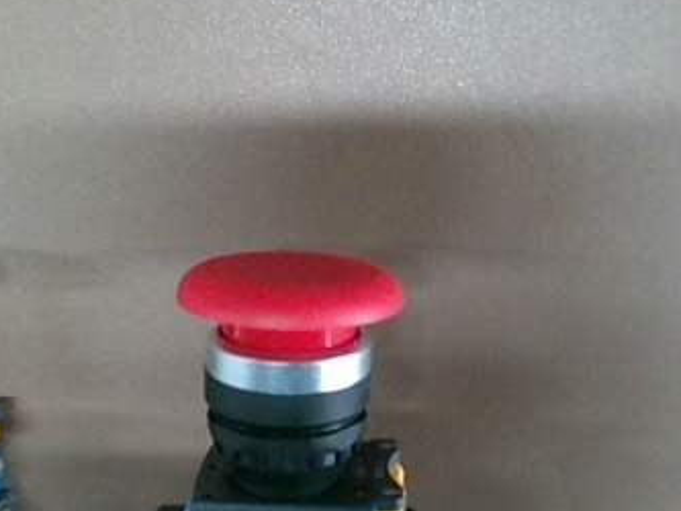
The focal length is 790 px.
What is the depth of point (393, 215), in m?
0.170
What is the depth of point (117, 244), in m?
0.177
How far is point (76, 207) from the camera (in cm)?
17.6
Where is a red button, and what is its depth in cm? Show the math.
Position in the image: (281, 305)
Endpoints: (180, 305), (401, 305)
Size in pixels = 401 - 180 = 221 px
True size ≈ 3.8 cm
Depth = focal length * true size / size in pixels = 790 * 3.8 / 221 = 13.6 cm
